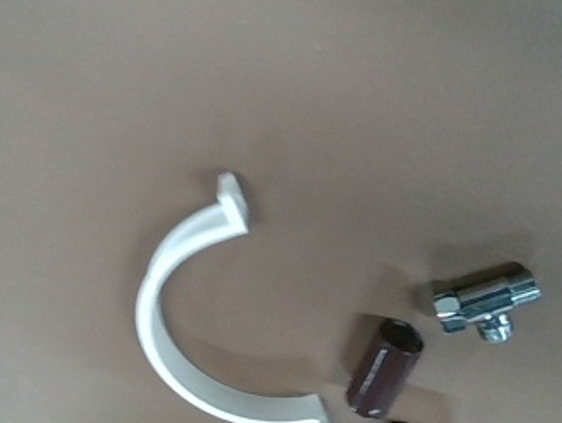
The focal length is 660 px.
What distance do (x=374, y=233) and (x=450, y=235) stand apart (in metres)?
0.044

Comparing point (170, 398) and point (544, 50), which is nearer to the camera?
point (544, 50)

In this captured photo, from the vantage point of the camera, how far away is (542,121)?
0.351 metres

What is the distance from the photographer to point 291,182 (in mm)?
372

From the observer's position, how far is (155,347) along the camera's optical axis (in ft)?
1.335

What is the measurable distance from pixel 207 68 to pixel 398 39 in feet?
0.316

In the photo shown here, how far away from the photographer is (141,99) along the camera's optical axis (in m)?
0.351

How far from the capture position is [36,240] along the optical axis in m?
0.397

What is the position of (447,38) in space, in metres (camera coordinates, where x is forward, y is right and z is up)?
(0.332, 0.081, 0.084)

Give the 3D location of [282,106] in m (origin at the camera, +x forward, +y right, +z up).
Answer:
(0.351, 0.000, 0.055)

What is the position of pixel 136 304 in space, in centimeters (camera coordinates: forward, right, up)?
(41.7, -9.3, -6.0)

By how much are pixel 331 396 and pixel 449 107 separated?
0.213 meters

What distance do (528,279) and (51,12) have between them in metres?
0.298

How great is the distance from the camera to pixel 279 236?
1.278 feet

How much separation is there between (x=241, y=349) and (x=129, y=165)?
0.145 m

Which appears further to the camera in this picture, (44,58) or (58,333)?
(58,333)

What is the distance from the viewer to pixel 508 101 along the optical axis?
34.6 centimetres

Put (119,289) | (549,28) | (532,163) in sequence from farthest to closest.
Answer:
(119,289)
(532,163)
(549,28)

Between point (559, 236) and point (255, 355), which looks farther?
point (255, 355)

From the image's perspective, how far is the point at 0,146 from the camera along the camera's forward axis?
1.205 ft

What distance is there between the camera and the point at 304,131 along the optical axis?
35.8cm

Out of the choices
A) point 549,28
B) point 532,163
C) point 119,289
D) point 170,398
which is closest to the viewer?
point 549,28

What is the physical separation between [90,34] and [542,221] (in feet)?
0.872
